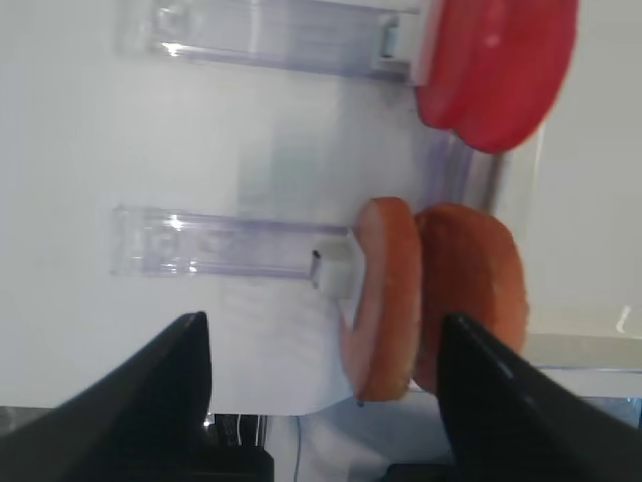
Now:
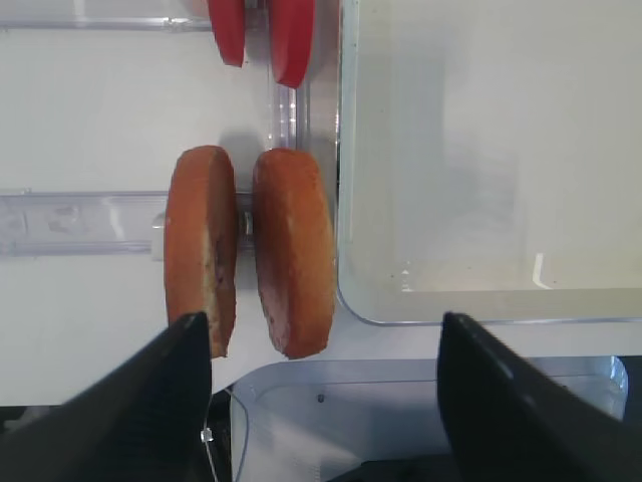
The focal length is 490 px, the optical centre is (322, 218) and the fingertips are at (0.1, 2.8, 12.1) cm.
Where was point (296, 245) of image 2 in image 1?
[499, 309]
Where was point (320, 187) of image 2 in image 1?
[517, 254]
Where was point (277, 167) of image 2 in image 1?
[469, 227]
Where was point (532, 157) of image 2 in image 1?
out of view
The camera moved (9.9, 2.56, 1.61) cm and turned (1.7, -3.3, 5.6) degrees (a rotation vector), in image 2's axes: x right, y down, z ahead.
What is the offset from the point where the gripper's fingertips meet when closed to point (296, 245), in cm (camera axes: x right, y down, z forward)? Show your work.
Same point in image 1: (499, 309)
Lens distortion: small
Without the rotation = (499, 309) rotated by (-1.7, 3.3, -5.6) degrees = (542, 307)
Shift in x = 542 - 296 = 246 px
Pixels from centre = 542 - 322 = 220 px
Depth = (focal length × move right - pixels from centre × move ahead) / shift = (490 × 9.9 - 220 × 1.61) / 246 = (4851 - 354.2) / 246 = 4496.8 / 246 = 18.3 cm
Right of the camera = (x - centre x) × depth / focal length = (296 - 322) × 18.3 / 490 = -1.0 cm
Down from the camera = (y - centre y) × depth / focal length = (245 - 218) × 18.3 / 490 = 1.0 cm
Offset = (right, down, depth) - fingertips = (-1.0, 1.0, 18.3) - (0.1, 2.8, 12.1) = (-1.1, -1.8, 6.2) cm
Between the fingers? no
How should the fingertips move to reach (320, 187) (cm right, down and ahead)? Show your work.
Same point in image 1: (517, 254)
Lens distortion: small
Without the rotation = (517, 254) rotated by (-1.7, 3.3, -5.6) degrees = (554, 249)
Shift in x = 554 - 320 = 234 px
Pixels from centre = 554 - 322 = 232 px
Depth = (focal length × move right - pixels from centre × move ahead) / shift = (490 × 9.9 - 232 × 1.61) / 234 = (4851 - 373.52) / 234 = 4477.48 / 234 = 19.1 cm
Right of the camera = (x - centre x) × depth / focal length = (320 - 322) × 19.1 / 490 = -0.1 cm
Down from the camera = (y - centre y) × depth / focal length = (187 - 218) × 19.1 / 490 = -1.2 cm
Offset = (right, down, depth) - fingertips = (-0.1, -1.2, 19.1) - (0.1, 2.8, 12.1) = (-0.2, -4.0, 7.0) cm
Between the fingers? no
